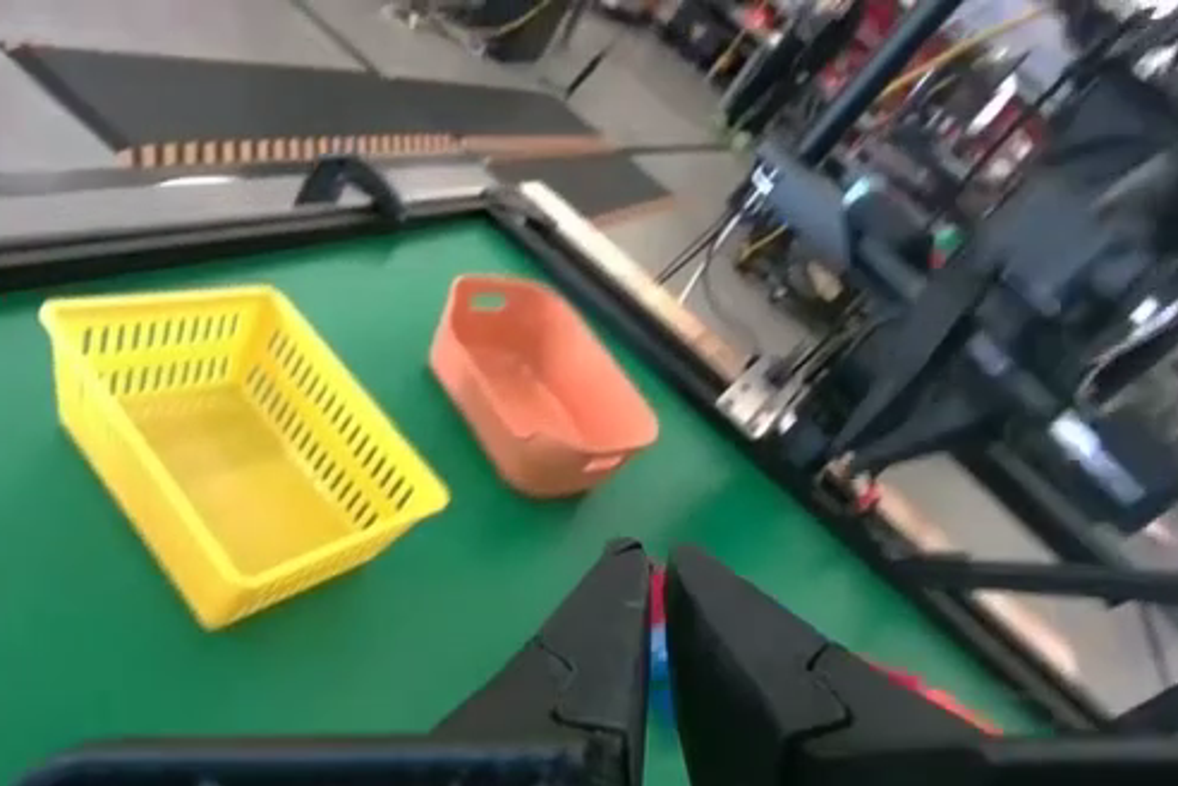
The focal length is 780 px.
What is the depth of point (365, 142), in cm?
271.2
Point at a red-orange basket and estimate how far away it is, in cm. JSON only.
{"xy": [551, 406], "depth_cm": 56.9}
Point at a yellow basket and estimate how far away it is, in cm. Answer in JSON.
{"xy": [259, 468], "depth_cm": 39.0}
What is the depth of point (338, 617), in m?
0.36
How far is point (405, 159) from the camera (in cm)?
278.4
